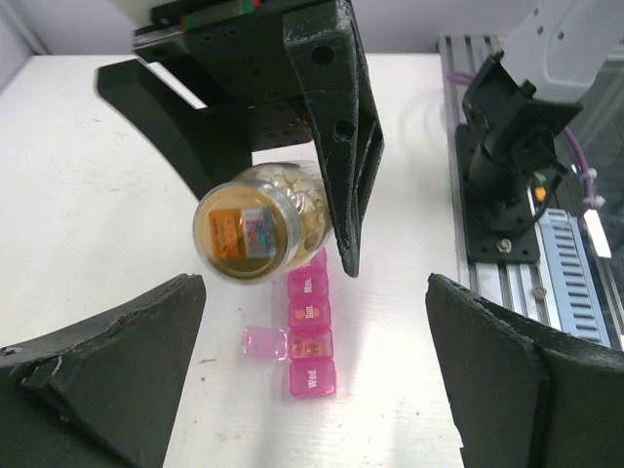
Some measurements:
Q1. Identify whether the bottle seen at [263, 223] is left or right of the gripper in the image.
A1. Left

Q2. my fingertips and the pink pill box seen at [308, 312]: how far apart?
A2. 0.21 m

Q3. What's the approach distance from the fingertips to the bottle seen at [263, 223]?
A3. 0.01 m

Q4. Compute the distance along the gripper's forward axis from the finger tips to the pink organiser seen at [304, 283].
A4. 0.12 m

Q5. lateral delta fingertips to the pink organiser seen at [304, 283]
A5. Left by 0.01 m

